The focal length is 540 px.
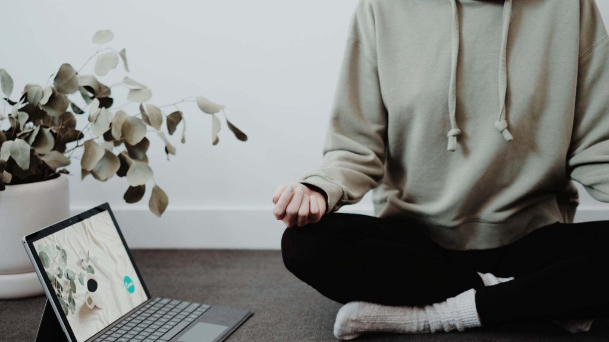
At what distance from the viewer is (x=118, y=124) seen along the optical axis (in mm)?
1098

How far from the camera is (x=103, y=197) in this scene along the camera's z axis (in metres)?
1.66

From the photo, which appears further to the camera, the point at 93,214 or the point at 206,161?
the point at 206,161

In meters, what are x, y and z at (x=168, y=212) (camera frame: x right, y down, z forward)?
(-0.41, 0.12, 1.63)

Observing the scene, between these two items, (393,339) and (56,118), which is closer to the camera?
(393,339)

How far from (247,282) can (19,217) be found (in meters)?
0.53

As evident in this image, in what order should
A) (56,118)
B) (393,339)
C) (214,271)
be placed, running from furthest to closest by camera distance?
(214,271)
(56,118)
(393,339)

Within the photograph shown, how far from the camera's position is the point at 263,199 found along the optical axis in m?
1.61

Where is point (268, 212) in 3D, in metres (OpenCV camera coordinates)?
(-0.11, 0.12, 1.61)

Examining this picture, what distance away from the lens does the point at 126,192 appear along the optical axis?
3.72 feet

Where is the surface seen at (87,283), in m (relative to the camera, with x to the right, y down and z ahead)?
(-0.41, 0.21, 1.01)

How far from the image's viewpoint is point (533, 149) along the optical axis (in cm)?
101

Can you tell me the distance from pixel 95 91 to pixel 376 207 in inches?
26.7

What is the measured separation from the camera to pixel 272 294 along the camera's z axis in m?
1.26

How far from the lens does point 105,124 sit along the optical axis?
106cm

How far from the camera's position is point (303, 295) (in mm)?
1245

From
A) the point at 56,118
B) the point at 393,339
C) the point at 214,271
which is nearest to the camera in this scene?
the point at 393,339

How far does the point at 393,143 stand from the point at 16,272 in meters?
0.87

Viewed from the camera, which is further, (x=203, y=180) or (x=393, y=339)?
(x=203, y=180)

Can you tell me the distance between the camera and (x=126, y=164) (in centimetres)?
114

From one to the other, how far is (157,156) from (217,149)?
0.18 m

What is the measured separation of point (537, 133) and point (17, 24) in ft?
4.70

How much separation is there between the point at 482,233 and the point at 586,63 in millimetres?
369
